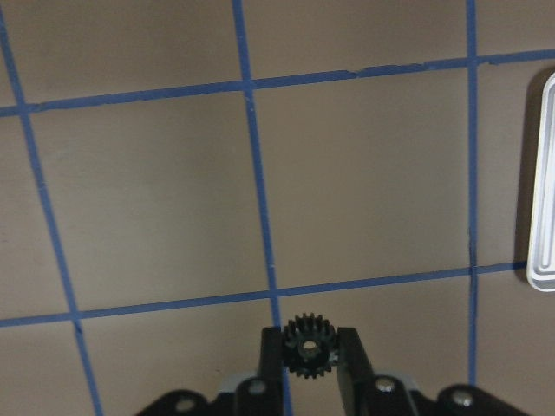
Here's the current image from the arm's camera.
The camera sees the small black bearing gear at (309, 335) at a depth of 6 inches.
